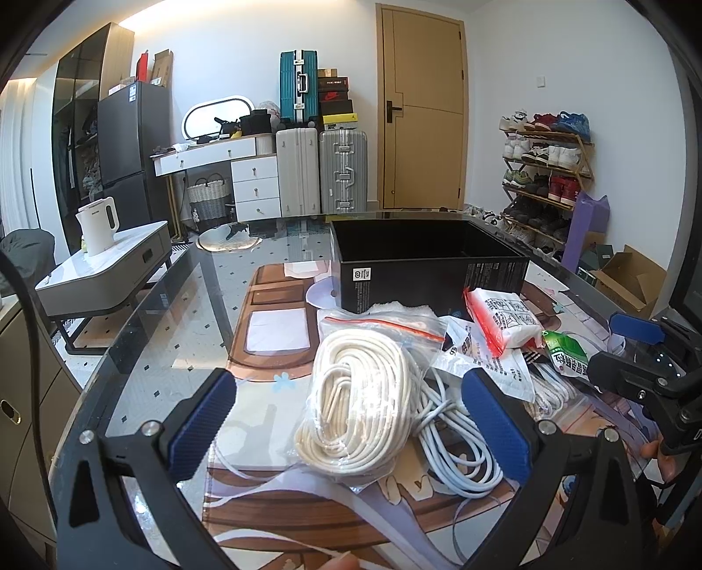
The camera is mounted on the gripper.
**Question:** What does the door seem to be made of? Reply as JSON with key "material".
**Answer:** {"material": "wood"}

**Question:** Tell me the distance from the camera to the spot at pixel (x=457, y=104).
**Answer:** 2019 mm

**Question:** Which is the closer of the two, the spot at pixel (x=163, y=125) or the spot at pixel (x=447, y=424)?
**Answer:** the spot at pixel (x=447, y=424)

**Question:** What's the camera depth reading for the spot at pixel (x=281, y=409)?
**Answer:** 165 mm

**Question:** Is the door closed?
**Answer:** Yes, it's closed.

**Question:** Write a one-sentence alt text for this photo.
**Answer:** Gripper jaws reach over a cluttered table with bundled white cords, small packets and an open black box, in a room with suitcases and a shoe rack.

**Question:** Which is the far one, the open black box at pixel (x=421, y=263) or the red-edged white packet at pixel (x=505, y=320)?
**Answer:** the open black box

